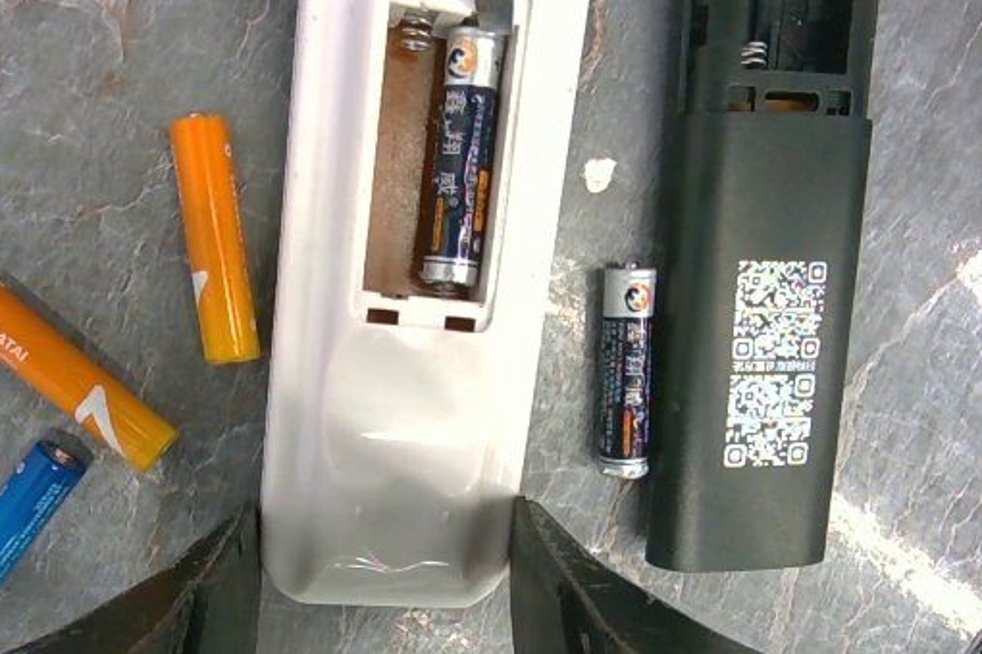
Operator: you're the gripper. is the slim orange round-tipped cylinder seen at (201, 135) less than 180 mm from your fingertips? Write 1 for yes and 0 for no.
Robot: 1
